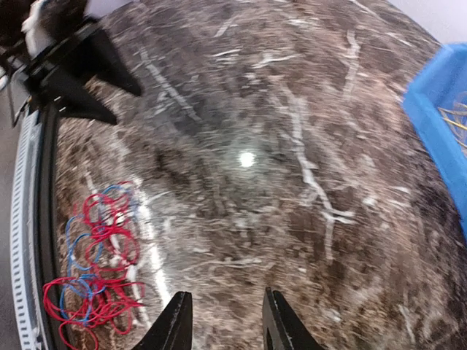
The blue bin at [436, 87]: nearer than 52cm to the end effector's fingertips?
yes
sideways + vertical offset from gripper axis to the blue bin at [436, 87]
23.4cm right and 9.1cm up
